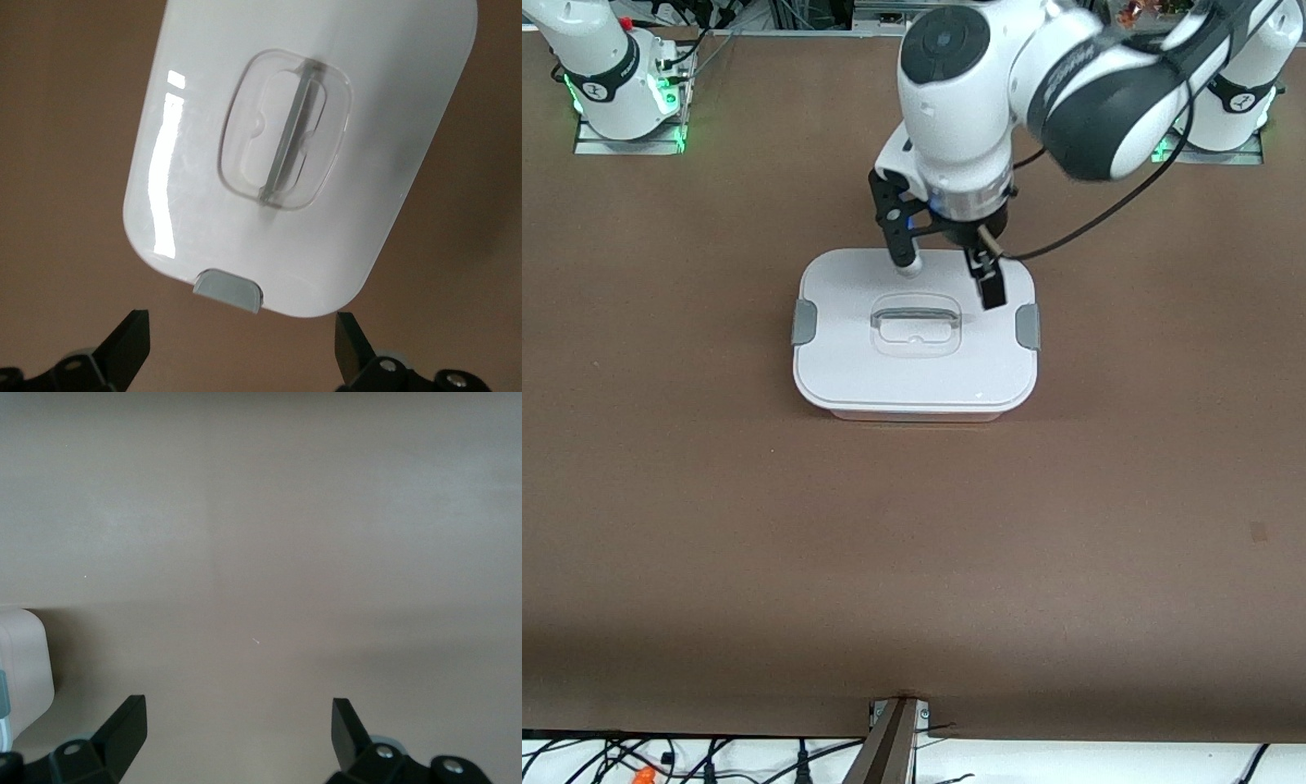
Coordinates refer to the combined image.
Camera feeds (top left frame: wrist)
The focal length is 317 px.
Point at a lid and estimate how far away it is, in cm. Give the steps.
Location: (204, 122)
Edge pixels: (143, 107), (418, 168)
Size in pixels = √((418 − 143)² + (168 − 107)²) = 282 px
Actual size ≈ 23.7 cm
Distance = focal length × actual size ÷ size in pixels = 317 × 23.7 ÷ 282 = 26.6 cm
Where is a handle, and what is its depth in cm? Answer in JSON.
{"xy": [287, 135], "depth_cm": 26.6}
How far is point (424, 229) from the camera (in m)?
0.42
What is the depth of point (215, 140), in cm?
27.0
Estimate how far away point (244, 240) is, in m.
0.29
